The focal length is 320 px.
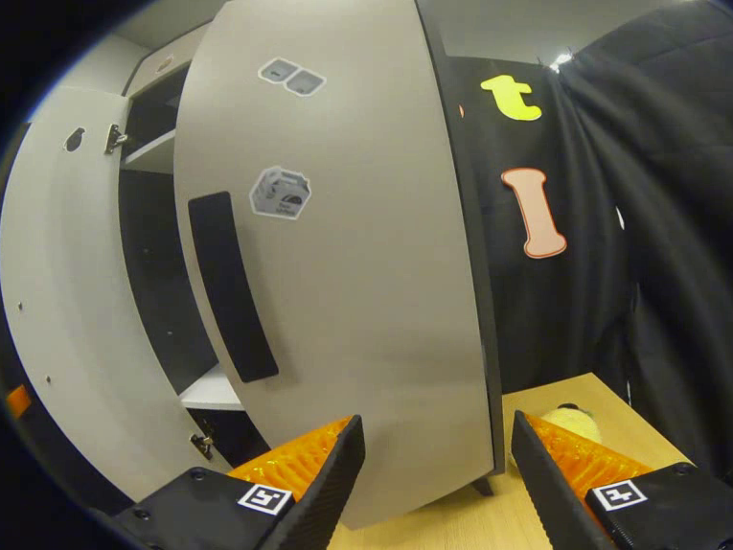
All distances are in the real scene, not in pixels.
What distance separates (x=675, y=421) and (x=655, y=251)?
22.51 inches

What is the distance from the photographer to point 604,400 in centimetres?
51.5

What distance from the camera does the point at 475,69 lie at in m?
0.83

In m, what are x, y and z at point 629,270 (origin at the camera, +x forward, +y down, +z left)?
(0.674, -0.028, -0.785)

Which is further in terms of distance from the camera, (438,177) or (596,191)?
(596,191)

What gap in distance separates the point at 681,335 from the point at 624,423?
32.9 cm

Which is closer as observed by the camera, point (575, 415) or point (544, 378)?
point (575, 415)

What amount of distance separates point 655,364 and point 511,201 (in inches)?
27.62

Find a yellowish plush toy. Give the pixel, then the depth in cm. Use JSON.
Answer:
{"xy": [573, 418], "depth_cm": 38.9}

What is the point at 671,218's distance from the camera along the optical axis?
0.48 m

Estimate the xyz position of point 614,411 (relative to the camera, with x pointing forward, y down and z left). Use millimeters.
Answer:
(458, 357, -545)

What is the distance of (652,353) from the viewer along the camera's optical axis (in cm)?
56.1

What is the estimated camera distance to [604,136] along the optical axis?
2.208ft

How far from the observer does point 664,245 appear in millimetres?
514

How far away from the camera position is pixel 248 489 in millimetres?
68

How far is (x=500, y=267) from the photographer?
2.436ft

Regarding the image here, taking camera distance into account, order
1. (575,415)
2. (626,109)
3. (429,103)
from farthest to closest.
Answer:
(626,109) > (575,415) > (429,103)

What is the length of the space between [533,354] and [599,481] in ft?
2.65
